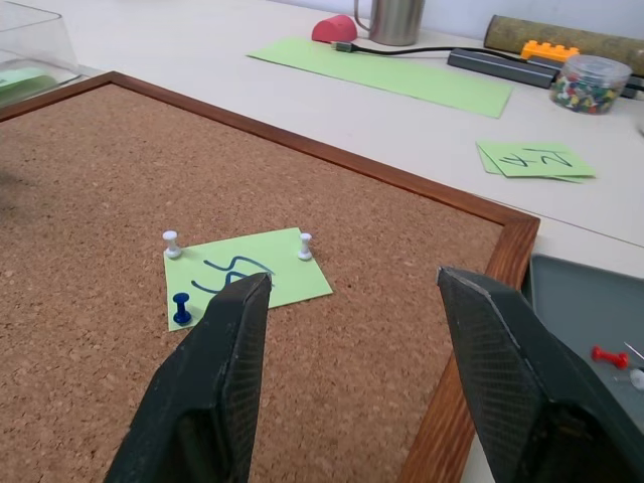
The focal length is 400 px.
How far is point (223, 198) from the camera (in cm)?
24.1
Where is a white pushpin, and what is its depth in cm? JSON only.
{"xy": [173, 251], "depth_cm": 20.0}
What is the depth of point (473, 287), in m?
0.08
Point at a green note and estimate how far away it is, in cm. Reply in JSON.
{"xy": [461, 91], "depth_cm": 43.1}
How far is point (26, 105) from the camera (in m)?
0.32
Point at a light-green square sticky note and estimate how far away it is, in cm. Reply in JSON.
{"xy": [206, 267], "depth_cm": 19.9}
